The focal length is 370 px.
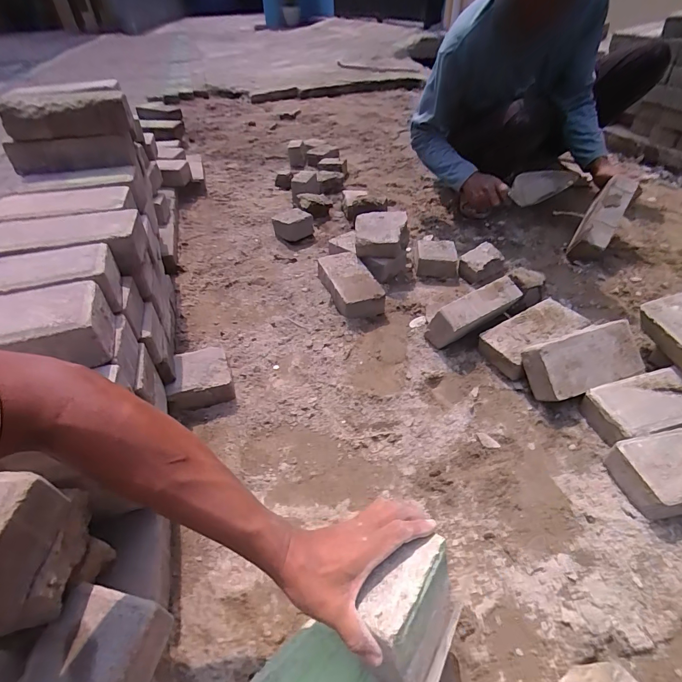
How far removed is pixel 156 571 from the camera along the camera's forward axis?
1.525 ft

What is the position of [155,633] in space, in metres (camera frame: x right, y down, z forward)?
(-0.185, 0.291, 0.371)

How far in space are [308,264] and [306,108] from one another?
1.419 meters

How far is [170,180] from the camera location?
52.70 inches

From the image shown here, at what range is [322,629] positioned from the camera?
40.0 cm

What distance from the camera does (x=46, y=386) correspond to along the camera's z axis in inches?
10.66

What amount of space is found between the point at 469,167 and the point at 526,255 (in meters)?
0.290

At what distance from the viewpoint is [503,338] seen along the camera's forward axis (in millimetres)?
762

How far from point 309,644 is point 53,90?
0.953m

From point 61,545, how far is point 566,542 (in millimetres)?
618

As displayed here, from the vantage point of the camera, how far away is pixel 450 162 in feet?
3.425

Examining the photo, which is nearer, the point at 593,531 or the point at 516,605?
the point at 516,605

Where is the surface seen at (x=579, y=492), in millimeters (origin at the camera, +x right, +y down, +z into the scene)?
(371, 236, 581)

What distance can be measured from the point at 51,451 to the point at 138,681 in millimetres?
249

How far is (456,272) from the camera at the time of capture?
3.294ft

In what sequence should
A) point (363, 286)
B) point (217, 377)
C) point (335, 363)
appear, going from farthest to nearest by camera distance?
point (363, 286)
point (335, 363)
point (217, 377)

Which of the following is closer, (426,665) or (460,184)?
(426,665)

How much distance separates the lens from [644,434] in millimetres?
586

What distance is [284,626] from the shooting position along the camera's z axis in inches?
18.03

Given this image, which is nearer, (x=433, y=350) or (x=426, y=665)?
(x=426, y=665)

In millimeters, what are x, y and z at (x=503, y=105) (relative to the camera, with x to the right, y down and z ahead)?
(393, -569, 904)

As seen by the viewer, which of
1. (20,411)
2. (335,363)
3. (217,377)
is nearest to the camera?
(20,411)

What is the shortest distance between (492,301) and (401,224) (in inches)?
11.59
